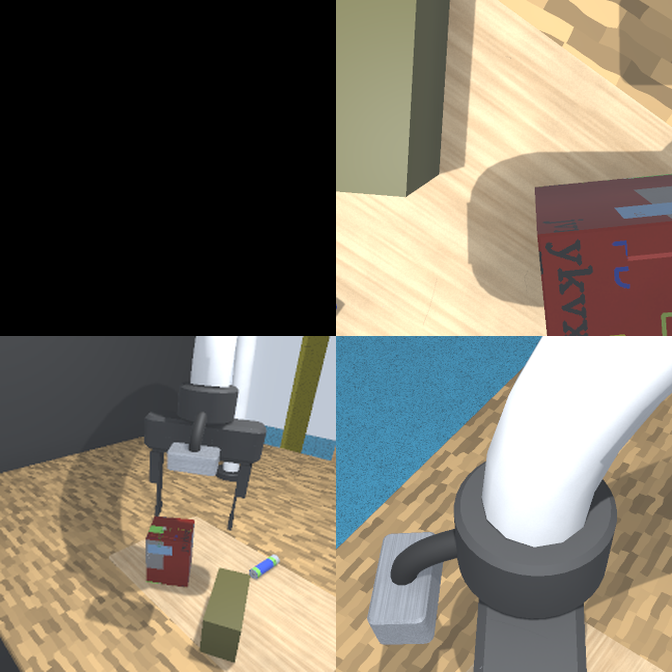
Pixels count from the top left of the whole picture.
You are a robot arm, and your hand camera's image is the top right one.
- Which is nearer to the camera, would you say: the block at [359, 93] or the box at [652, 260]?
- The box.
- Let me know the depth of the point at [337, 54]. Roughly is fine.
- 16 cm.
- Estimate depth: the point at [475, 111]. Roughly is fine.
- 22 cm.
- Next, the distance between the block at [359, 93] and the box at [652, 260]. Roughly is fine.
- 11 cm.
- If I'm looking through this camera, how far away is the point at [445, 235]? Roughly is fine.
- 23 cm.
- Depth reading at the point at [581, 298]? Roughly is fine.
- 14 cm.
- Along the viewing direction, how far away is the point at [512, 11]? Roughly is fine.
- 22 cm.
